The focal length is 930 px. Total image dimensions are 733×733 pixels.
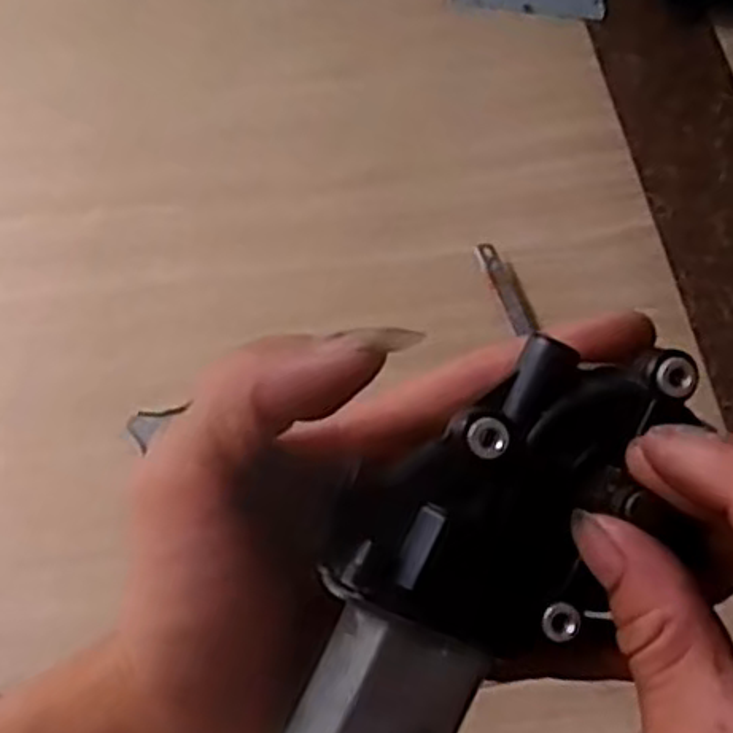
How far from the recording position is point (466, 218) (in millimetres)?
1011

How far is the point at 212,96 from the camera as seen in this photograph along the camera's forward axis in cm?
106.2

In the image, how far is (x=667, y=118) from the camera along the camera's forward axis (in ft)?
3.350

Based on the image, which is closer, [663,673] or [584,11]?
[663,673]

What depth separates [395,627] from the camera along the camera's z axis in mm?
214

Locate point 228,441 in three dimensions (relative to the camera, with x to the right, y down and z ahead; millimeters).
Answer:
(-31, 17, 212)

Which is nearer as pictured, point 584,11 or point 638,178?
point 638,178

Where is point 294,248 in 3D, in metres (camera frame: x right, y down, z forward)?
(-0.075, -0.124, 0.989)

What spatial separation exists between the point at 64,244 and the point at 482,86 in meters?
0.496

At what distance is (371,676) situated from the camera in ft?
0.702

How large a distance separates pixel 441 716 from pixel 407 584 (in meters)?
0.034

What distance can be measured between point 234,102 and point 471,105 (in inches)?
10.55

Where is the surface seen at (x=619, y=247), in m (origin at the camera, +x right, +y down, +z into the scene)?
(0.263, -0.124, 0.965)

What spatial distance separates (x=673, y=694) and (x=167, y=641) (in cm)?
11.5

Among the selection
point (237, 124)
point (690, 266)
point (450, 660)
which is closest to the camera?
point (450, 660)

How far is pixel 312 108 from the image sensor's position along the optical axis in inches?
42.04

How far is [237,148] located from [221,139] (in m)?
0.021

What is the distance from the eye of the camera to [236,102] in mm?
1063

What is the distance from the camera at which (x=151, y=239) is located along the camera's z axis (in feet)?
3.175

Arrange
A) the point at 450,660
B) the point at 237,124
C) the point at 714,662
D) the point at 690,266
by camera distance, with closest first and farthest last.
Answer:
1. the point at 714,662
2. the point at 450,660
3. the point at 690,266
4. the point at 237,124

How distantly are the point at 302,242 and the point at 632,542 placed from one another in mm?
817

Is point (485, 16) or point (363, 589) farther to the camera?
point (485, 16)

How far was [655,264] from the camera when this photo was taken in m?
0.944
